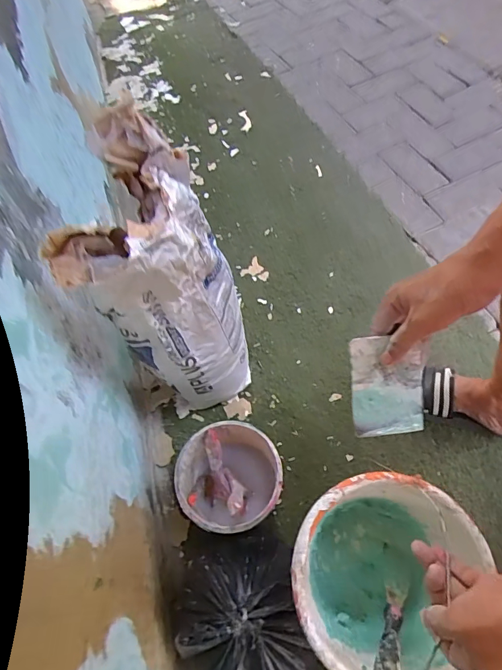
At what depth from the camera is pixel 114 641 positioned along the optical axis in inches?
19.47

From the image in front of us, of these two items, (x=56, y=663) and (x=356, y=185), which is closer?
(x=56, y=663)

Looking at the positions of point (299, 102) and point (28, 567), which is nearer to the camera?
point (28, 567)

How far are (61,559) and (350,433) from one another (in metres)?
0.569

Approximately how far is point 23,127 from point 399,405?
2.324 ft

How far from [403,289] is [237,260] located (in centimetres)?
73.9

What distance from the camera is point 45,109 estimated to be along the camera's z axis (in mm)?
837

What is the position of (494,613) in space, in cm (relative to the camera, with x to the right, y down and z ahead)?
(17.2, 19.7, 29.6)

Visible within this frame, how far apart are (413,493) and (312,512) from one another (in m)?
0.143

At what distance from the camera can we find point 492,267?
14.17 inches

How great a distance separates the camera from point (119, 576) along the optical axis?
1.788 feet

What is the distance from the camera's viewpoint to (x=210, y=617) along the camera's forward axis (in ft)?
1.923

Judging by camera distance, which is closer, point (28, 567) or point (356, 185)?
point (28, 567)

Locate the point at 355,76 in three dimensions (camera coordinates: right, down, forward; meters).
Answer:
(0.368, -0.912, 1.473)

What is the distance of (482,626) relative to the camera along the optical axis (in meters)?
0.298

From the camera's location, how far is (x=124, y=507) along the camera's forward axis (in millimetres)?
649

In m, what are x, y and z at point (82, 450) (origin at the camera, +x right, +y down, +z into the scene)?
(-0.223, 0.152, 0.551)

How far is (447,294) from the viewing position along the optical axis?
14.80 inches

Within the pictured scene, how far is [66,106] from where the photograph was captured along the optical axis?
986mm

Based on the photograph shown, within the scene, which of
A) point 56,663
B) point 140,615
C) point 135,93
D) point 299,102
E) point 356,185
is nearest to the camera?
point 56,663

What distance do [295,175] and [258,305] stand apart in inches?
18.69

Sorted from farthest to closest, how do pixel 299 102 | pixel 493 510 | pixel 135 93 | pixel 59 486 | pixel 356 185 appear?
1. pixel 135 93
2. pixel 299 102
3. pixel 356 185
4. pixel 493 510
5. pixel 59 486

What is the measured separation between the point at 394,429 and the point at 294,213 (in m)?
0.847
